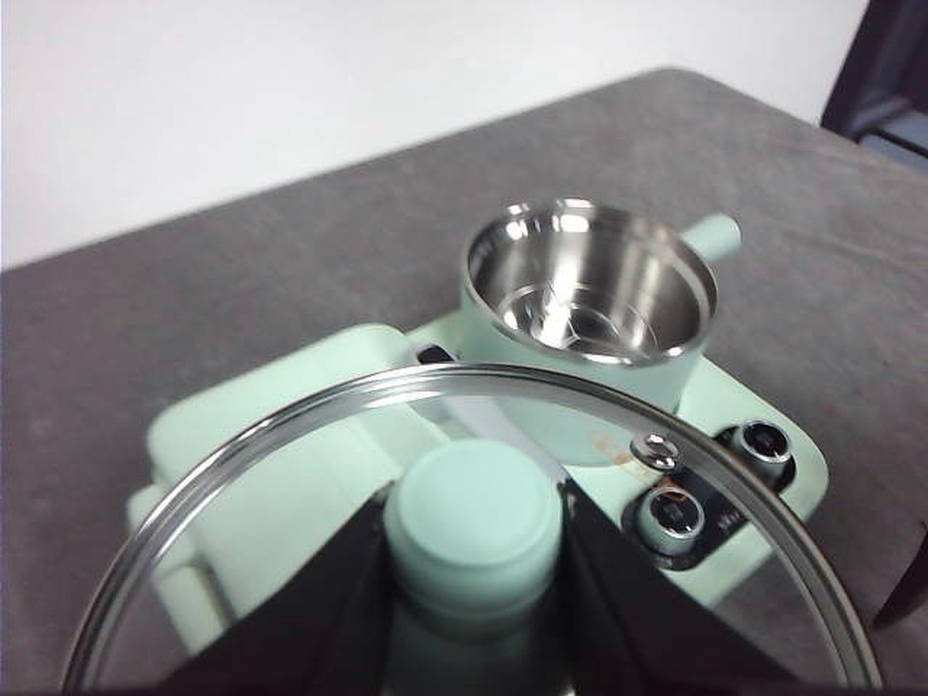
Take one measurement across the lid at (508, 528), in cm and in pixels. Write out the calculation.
Real span ≈ 14.8 cm
Edges: (138, 528), (802, 528)
Span in pixels = 802 - 138 = 664 px
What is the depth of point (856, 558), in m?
0.43
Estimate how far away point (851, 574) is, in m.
0.43
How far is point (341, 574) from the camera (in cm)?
8.9
